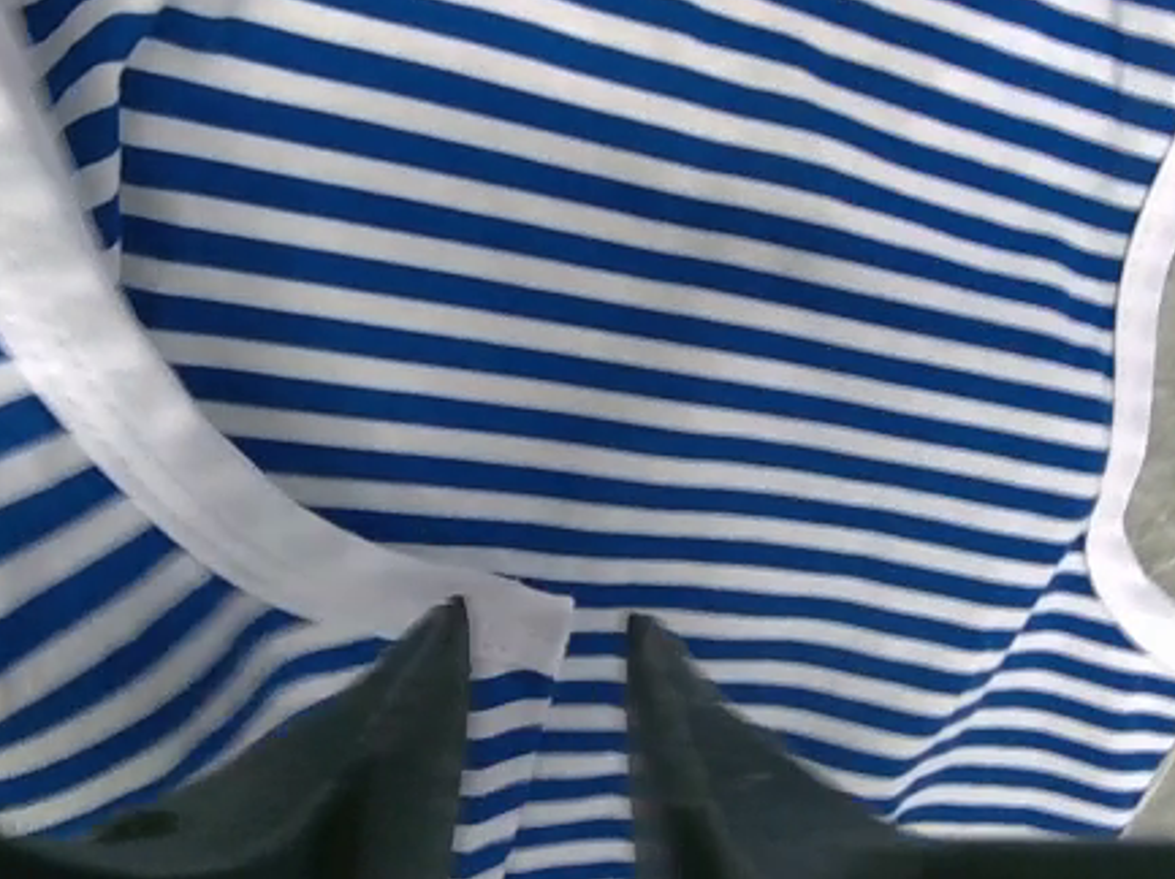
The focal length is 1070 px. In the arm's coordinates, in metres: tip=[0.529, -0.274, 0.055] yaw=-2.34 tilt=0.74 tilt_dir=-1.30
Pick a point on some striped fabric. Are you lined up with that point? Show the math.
Striped fabric: pixel (576, 240)
Where the gripper would land if it went straight down: (467, 561)
Offset right in the picture ~ 0.019 m
Offset up in the picture ~ 0.053 m
Picture right, in the arm's axes = (cos(yaw), sin(yaw)) = (cos(-2.34), sin(-2.34)) = (-0.696, -0.718)
Picture up, in the arm's axes = (-sin(yaw), cos(yaw)) = (0.718, -0.696)
Move = offset right * picture right + offset up * picture up = 0.019 * (-0.696, -0.718) + 0.053 * (0.718, -0.696) = (0.025, -0.051) m
New position = tip + move = (0.529, -0.274) + (0.025, -0.051) = (0.554, -0.325) m
Distance to move = sqrt(0.025**2 + (-0.051)**2) = 0.057 m
Lined up (within 0.02 m)? 0.057 >= 0.02, so no
